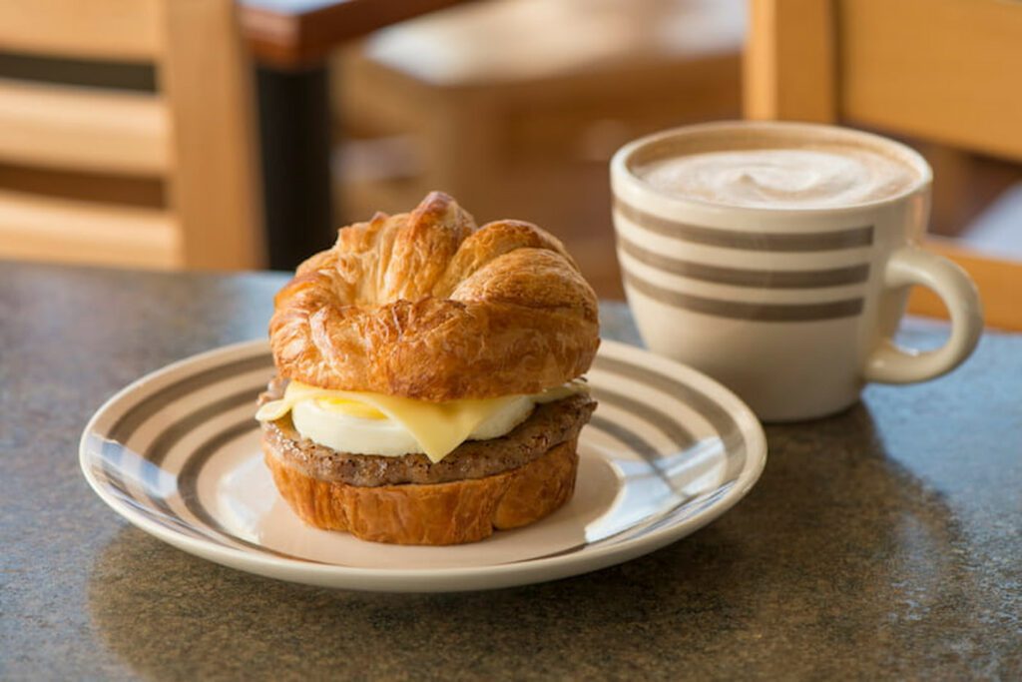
(1) Is the ceramic coffee mug at [782, 275] small enough across to fit a 5.2 cm opening? (yes/no)
Solution: No
(2) distance the sausage patty at [418, 466] and the croissant top bun at [435, 309]
Give it in centimeters.
Solution: 4.8 cm
(3) What distance separates the melted cheese slice from the camera? Give it in centimeters.
Solution: 68.2 cm
(4) Determine the distance from the croissant breakfast sandwich at [428, 376] to the melted cheese slice at [402, 412]. Give it in centimeters.
Solution: 1.4 cm
(5) Find the true width of the croissant breakfast sandwich. Give it in centimeters.
Solution: 10.7 cm
(6) Where along the depth axis is the croissant breakfast sandwich, counting from the camera? Give it in centimeters.
Solution: 67.8 cm
(7) Check the length of the sausage patty. Give it in centimeters.
Solution: 9.6 cm
